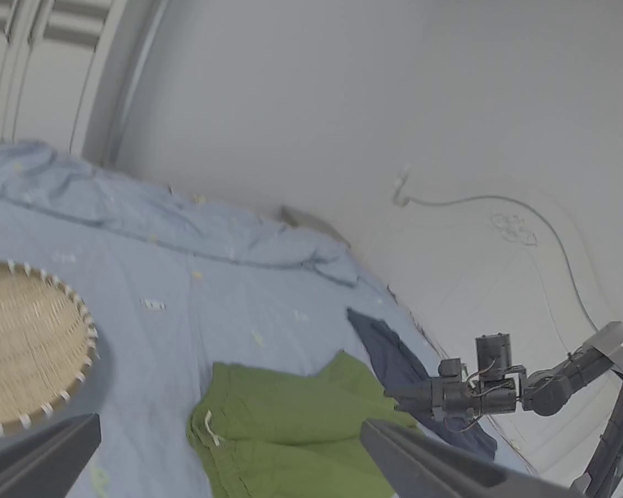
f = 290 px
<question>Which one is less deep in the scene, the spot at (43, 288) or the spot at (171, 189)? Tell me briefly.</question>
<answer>Going with the spot at (43, 288).</answer>
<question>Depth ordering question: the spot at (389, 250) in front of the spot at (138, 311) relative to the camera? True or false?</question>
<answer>false</answer>
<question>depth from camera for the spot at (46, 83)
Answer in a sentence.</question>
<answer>I'd estimate 74.0 centimetres.</answer>
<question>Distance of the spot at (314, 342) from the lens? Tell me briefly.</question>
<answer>Maybe 69.4 centimetres.</answer>
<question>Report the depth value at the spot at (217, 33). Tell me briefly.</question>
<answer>135.3 centimetres or so.</answer>
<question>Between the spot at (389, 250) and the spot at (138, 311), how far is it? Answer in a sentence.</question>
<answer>The distance is about 131.1 centimetres.</answer>
